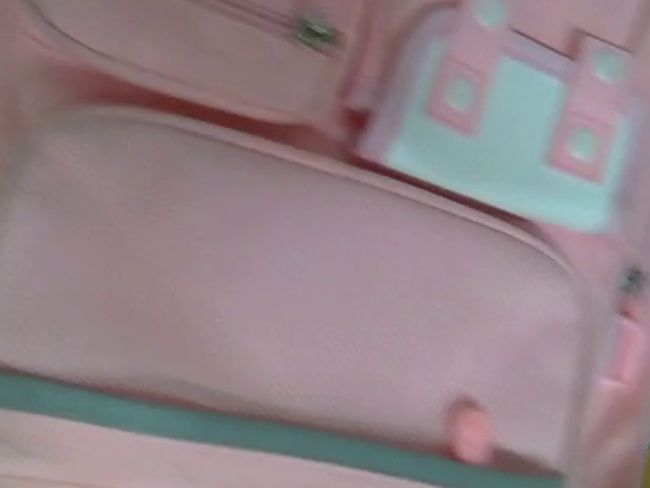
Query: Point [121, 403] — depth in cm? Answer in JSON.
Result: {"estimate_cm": 19.8}
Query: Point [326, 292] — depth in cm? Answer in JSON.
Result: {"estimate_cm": 22.5}
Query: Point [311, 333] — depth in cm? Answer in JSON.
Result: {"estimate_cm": 22.1}
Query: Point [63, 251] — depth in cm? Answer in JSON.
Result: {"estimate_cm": 20.0}
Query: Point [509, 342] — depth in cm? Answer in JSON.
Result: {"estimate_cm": 24.1}
